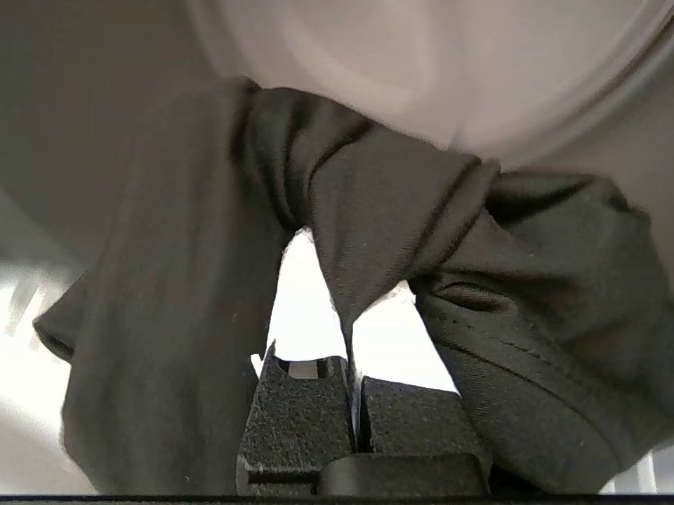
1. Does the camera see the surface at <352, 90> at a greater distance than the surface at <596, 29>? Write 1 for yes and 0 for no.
1
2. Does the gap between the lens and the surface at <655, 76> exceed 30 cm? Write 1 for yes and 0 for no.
1
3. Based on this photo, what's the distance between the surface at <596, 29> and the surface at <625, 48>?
About 4.0 cm.
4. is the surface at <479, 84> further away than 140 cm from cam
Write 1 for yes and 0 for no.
0
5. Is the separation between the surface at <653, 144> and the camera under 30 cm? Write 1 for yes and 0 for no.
0
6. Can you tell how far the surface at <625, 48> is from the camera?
About 57.8 cm.
